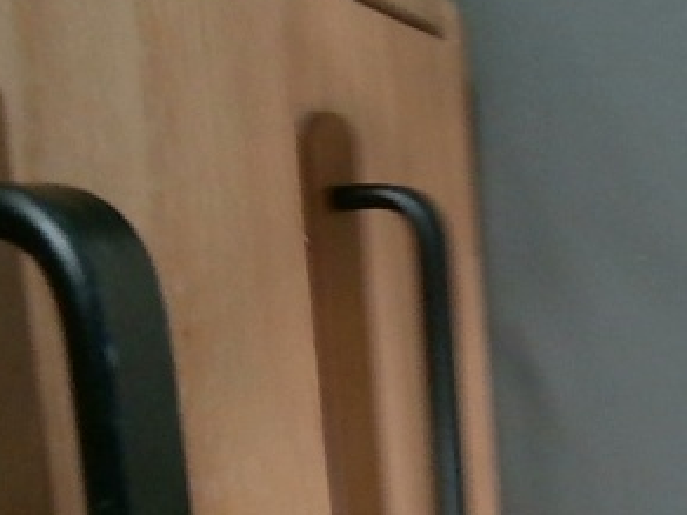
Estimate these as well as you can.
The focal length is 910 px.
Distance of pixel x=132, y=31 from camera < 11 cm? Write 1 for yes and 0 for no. 0
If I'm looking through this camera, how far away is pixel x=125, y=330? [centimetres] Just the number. 12.9
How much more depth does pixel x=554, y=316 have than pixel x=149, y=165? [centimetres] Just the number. 19.2
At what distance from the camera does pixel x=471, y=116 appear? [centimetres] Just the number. 38.8
